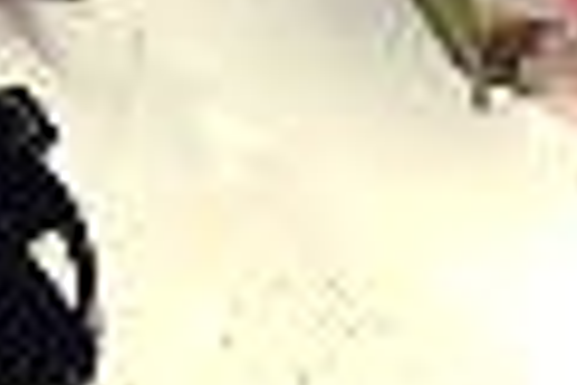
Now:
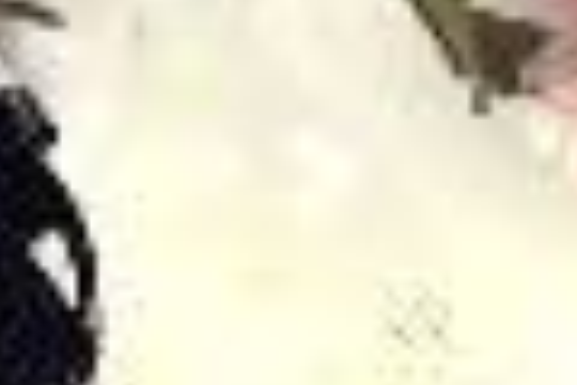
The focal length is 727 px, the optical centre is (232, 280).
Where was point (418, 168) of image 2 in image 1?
[288, 107]
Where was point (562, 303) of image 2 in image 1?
[454, 215]
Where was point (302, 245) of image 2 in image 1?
[180, 206]
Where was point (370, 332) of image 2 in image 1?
[259, 280]
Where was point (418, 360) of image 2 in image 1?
[312, 300]
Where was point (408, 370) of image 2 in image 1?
[304, 312]
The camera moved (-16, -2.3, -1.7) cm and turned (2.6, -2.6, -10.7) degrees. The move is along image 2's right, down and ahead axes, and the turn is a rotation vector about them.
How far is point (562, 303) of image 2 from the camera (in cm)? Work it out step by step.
Same point in image 1: (454, 215)
Lens distortion: too large to triangulate
Depth: about 142.6 cm
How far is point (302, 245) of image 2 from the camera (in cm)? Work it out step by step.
Same point in image 1: (180, 206)
Lens distortion: small
Corrected for the turn = (180, 206) rotated by (-2.6, 2.6, 10.7) degrees = (225, 234)
Disparity in x = 225 - 302 = -77 px
Pixels from centre = 225 - 232 = -7 px
Depth = (focal length * move right - pixels from centre * move ahead) / disparity = (727 * (-16) - (-7) * (-1.7)) / (-77) = (-11632 - 11.9) / (-77) = -11643.9 / (-77) = 151.2 cm
